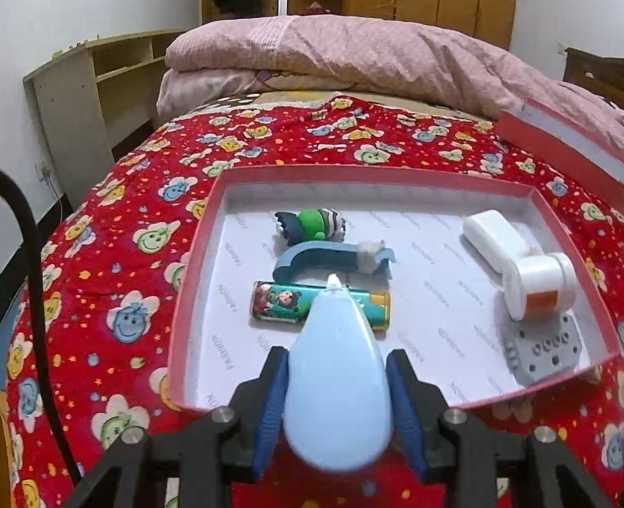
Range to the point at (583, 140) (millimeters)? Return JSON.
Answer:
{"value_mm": 396}
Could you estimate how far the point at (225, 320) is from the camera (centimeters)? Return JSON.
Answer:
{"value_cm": 17.6}
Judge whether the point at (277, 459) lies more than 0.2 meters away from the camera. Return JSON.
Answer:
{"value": false}
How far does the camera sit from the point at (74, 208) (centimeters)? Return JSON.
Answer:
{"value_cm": 118.2}
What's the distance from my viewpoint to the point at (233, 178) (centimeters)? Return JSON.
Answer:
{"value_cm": 22.9}
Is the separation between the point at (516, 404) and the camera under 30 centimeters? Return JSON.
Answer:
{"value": true}
